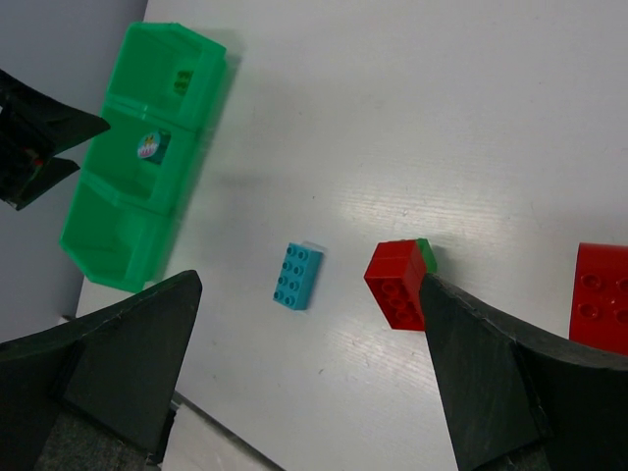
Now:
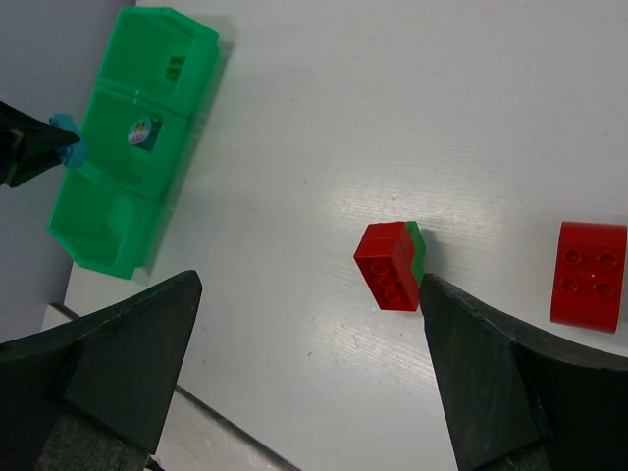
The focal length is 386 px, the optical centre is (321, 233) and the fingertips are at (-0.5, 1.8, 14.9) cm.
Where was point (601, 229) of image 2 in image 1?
[620, 251]
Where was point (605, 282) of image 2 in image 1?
[625, 308]
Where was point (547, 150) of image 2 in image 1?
[562, 166]
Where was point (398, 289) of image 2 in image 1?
[410, 310]
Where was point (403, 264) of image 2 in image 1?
[414, 284]
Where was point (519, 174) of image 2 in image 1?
[533, 190]
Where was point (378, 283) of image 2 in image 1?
[389, 303]
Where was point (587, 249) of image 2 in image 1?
[606, 273]
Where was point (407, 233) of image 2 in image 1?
[418, 251]
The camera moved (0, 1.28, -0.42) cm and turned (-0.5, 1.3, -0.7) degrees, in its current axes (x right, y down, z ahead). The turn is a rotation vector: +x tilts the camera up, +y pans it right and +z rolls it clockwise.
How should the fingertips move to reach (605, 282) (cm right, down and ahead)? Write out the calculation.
In image 1: (625, 308)
Lens distortion: small
Without the rotation = (625, 308) rotated by (0.5, -1.3, 0.7) degrees = (610, 307)
Parallax in y = 307 - 282 = 25 px
Pixels from centre = 307 - 233 = 74 px
Depth = (focal length * move down - pixels from centre * move ahead) / parallax = (386 * 1.28 - 74 * (-0.42)) / 25 = (494.08 - (-31.08)) / 25 = 525.16 / 25 = 21.0 cm
Right of the camera ≈ 15.7 cm
Down from the camera ≈ 2.7 cm
Offset = (right, down, depth) - fingertips = (15.7, 2.7, 21.0) - (-0.5, 1.8, 14.9) = (16.2, 0.9, 6.1) cm
Between the fingers? no
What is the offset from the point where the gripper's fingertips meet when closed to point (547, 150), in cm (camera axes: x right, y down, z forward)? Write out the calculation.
In image 1: (562, 166)
Lens distortion: small
Without the rotation = (562, 166) rotated by (0.5, -1.3, 0.7) degrees = (551, 166)
Parallax in y = 166 - 150 = 16 px
Pixels from centre = 166 - 233 = -67 px
Depth = (focal length * move down - pixels from centre * move ahead) / parallax = (386 * 1.28 - (-67) * (-0.42)) / 16 = (494.08 - 28.14) / 16 = 465.94 / 16 = 29.1 cm
Right of the camera ≈ 17.2 cm
Down from the camera ≈ -6.3 cm
Offset = (right, down, depth) - fingertips = (17.2, -6.3, 29.1) - (-0.5, 1.8, 14.9) = (17.7, -8.1, 14.2) cm
Between the fingers? no
